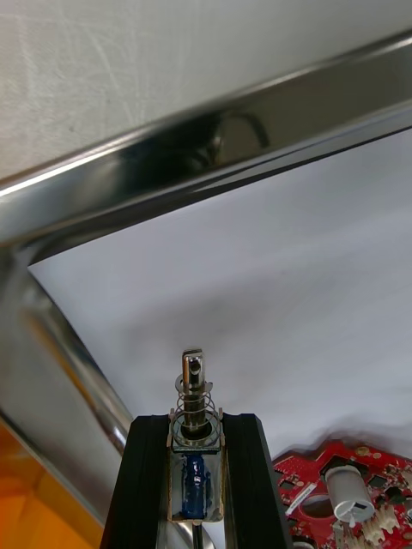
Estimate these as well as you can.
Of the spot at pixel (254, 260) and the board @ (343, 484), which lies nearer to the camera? spot at pixel (254, 260)
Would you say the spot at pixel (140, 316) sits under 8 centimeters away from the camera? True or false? False
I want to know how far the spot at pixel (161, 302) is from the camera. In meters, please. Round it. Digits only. 0.11
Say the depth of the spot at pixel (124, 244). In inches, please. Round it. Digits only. 4
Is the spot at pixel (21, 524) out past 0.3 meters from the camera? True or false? False
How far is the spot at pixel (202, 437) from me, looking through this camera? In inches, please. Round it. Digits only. 4
